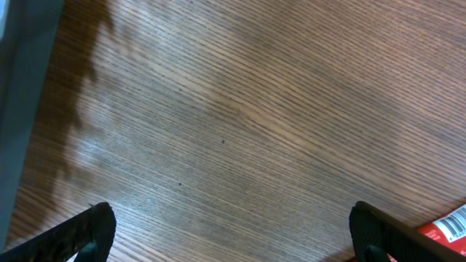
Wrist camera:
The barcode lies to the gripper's right.
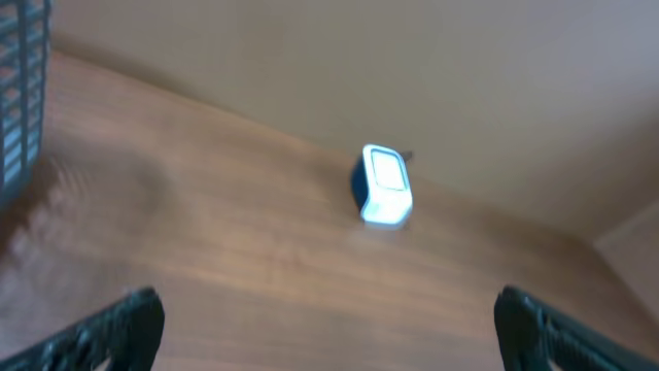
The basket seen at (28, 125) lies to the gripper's left.
